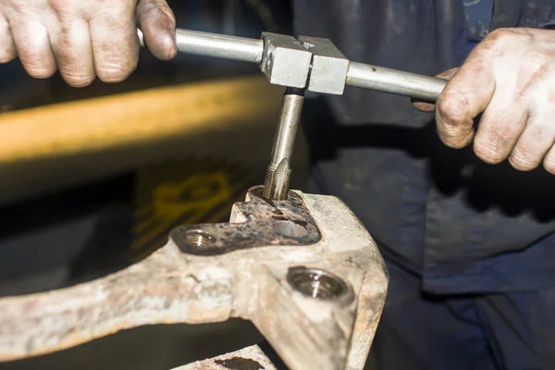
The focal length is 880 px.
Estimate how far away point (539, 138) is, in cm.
68.9
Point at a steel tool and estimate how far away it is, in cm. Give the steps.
Pixel: (302, 77)
Edges: (141, 43), (436, 99)
Size in the image = √((436 - 141)² + (99 - 43)²) = 300 px
Real size ≈ 21.2 cm
Depth = focal length × real size / size in the image = 880 × 21.2 / 300 = 62.2 cm
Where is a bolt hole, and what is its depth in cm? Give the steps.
Pixel: (316, 283)
Edges: (288, 275), (347, 291)
Size in the image = √((347 - 288)² + (291 - 275)²) = 61 px
Real size ≈ 3.8 cm
Depth = focal length × real size / size in the image = 880 × 3.8 / 61 = 54.8 cm
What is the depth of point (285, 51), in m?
0.601
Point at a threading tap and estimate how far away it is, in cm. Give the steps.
Pixel: (284, 146)
Edges: (273, 200), (295, 89)
Size in the image = √((295 - 273)² + (200 - 89)²) = 113 px
Real size ≈ 8.0 cm
Depth = focal length × real size / size in the image = 880 × 8.0 / 113 = 62.3 cm
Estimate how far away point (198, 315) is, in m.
0.535
